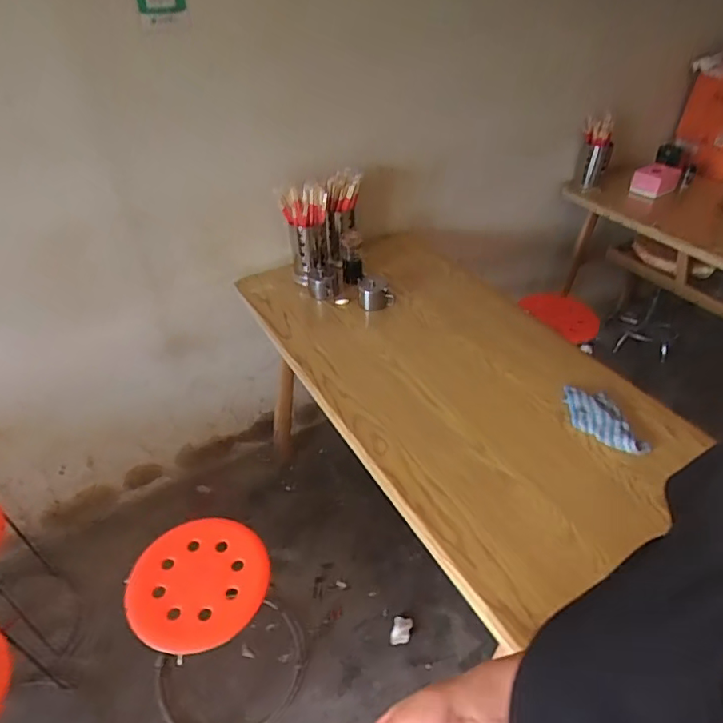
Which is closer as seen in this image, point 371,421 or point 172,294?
point 371,421

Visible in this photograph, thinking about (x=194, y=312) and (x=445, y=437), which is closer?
(x=445, y=437)

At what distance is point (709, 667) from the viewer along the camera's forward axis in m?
0.21

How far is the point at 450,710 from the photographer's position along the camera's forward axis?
0.42 metres

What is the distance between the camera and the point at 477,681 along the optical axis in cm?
43.4

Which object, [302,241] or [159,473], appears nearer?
[302,241]

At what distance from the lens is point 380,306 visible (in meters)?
1.33

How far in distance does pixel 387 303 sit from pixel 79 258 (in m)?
0.77

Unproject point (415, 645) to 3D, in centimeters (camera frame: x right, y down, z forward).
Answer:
(14.1, 74.1, 140.5)

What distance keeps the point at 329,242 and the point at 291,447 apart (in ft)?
2.54

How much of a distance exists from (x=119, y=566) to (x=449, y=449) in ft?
3.83

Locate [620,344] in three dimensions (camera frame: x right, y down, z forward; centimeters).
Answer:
(102.3, -6.8, 212.4)

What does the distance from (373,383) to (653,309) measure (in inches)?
56.65

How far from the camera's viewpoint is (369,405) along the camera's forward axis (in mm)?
1102

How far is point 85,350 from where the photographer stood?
1483 mm

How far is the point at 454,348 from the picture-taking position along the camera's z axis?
120.3cm

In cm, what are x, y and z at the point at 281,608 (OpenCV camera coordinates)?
(-21.9, 67.9, 147.8)

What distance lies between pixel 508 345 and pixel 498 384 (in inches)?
5.31

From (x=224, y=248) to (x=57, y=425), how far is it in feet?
2.31

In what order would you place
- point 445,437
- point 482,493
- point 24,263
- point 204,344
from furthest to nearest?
point 204,344
point 24,263
point 445,437
point 482,493

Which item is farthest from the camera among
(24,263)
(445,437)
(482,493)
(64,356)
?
(64,356)

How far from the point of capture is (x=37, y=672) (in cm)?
131.3

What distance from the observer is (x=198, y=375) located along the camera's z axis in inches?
66.34
